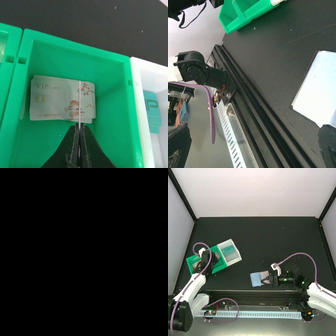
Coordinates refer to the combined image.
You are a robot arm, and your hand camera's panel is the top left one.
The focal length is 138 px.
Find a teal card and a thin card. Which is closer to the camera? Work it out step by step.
Teal card: at (151, 108), depth ~ 22.8 cm
Thin card: at (79, 101), depth ~ 19.0 cm
Depths: 19.0 < 22.8
Closer: thin card
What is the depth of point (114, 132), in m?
0.154
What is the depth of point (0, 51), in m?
0.141
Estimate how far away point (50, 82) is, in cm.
18.5
